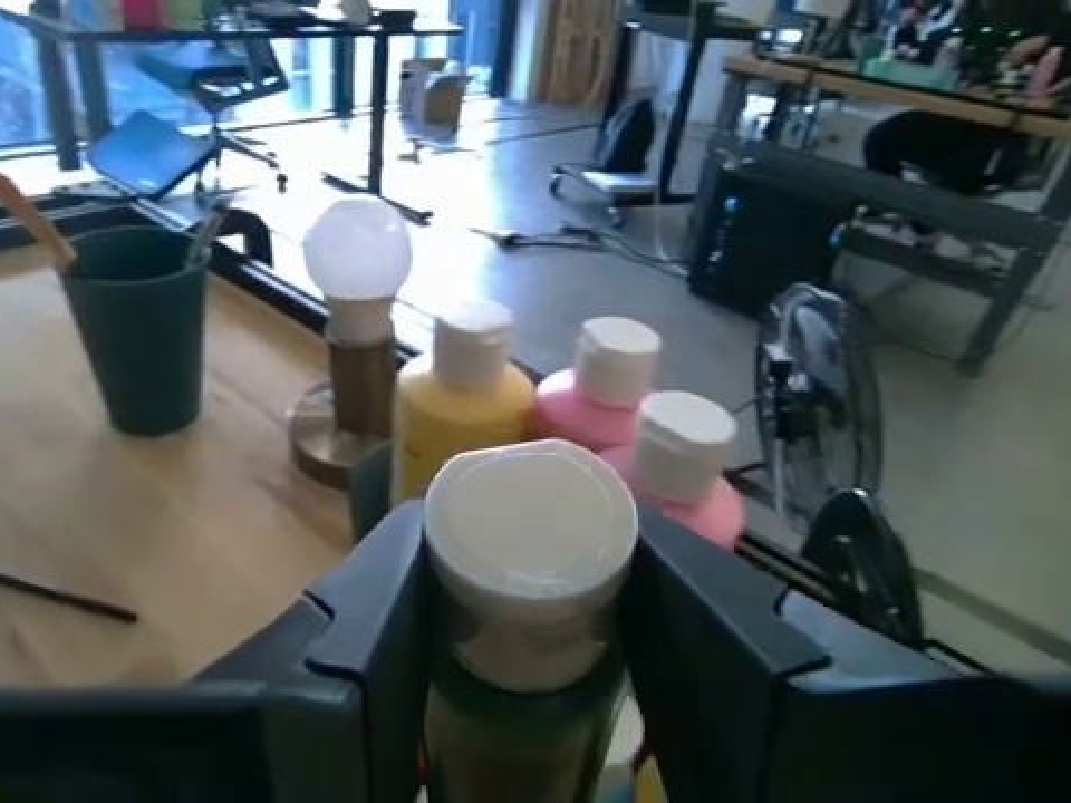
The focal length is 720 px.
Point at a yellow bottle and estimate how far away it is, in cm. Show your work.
Pixel: (465, 391)
Edge pixels: (396, 402), (532, 402)
Span in the image = 532 - 396 = 136 px
Real span ≈ 4.8 cm
Distance from the camera = focal length × real span / span in the image = 720 × 4.8 / 136 = 25.4 cm
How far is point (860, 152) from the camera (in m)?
2.971
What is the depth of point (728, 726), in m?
0.067
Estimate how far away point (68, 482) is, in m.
0.395
